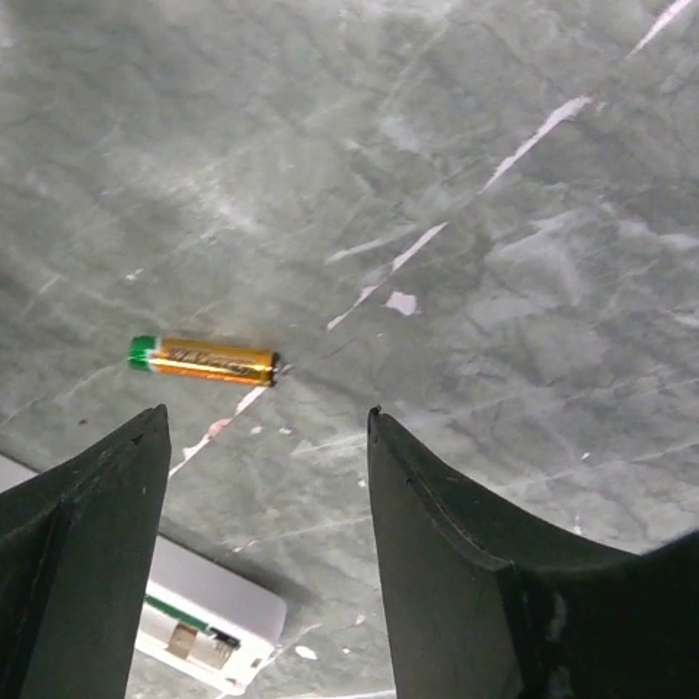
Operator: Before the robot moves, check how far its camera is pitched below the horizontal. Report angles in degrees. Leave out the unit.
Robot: 63
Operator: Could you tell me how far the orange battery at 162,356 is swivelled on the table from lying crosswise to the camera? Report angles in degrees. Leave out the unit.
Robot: 3
